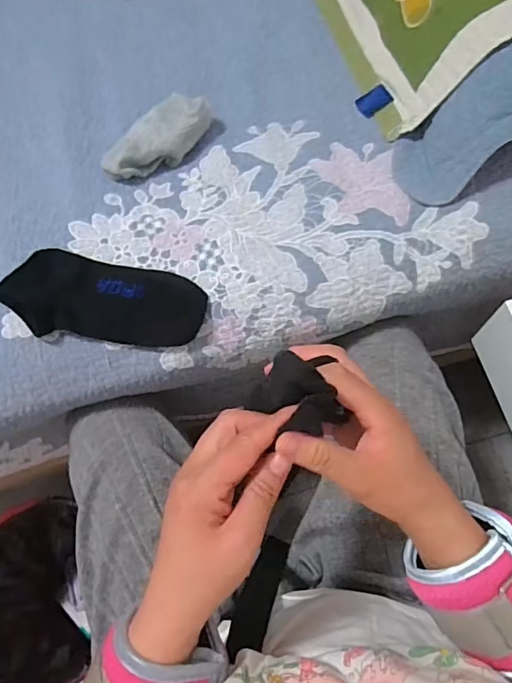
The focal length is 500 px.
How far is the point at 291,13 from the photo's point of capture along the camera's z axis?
62.7 centimetres

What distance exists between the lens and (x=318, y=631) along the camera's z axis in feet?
1.256

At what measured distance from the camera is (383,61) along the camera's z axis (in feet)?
1.879

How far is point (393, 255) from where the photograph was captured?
50.5 cm

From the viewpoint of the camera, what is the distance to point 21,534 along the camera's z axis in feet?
2.359

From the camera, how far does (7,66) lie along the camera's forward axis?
624mm

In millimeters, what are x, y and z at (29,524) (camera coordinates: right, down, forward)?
(-342, 277, 732)

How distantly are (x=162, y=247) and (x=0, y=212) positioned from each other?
7.33 inches

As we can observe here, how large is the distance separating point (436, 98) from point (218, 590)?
1.604 ft

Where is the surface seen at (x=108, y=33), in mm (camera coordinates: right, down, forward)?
(-182, -377, 646)

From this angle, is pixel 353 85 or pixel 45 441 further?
pixel 45 441

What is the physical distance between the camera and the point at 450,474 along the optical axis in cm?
50.0

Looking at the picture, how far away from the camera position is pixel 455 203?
1.685ft

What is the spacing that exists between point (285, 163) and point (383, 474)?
37.6 centimetres

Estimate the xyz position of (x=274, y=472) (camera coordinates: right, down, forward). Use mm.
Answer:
(11, 77, 283)

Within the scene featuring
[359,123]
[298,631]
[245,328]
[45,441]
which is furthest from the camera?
[45,441]

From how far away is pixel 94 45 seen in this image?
63.7 cm

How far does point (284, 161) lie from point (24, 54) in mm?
357

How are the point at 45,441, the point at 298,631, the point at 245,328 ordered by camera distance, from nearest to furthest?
the point at 298,631, the point at 245,328, the point at 45,441

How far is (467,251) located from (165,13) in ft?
1.576

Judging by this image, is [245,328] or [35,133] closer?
[245,328]

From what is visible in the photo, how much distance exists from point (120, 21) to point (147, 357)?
0.443 metres

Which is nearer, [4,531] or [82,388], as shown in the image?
[82,388]
